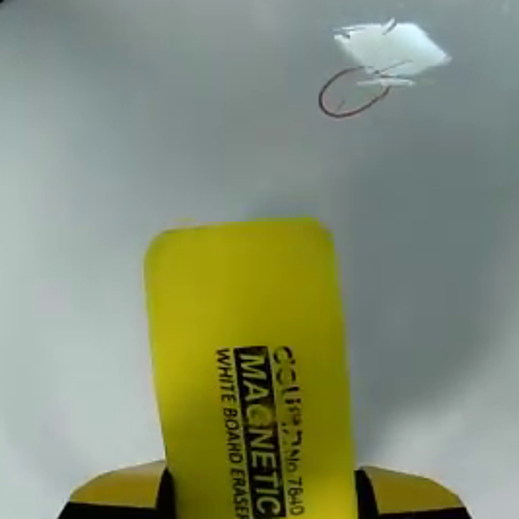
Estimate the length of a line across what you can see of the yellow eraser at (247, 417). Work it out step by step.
Physical size: about 4.5 cm
Endpoints: (162, 425), (348, 408)
Size in pixels = sqrt((348 - 162)^2 + (425 - 408)^2) = 187 px
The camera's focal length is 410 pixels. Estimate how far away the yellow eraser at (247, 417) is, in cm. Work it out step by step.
Distance = focal length * physical size / size in pixels = 410 * 4.5 / 187 = 9.9 cm
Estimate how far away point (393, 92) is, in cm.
18.6
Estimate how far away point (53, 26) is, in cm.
23.5
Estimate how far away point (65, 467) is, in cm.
17.4
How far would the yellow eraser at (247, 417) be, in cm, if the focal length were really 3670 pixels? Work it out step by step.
Distance = focal length * physical size / size in pixels = 3670 * 4.5 / 187 = 88.3 cm
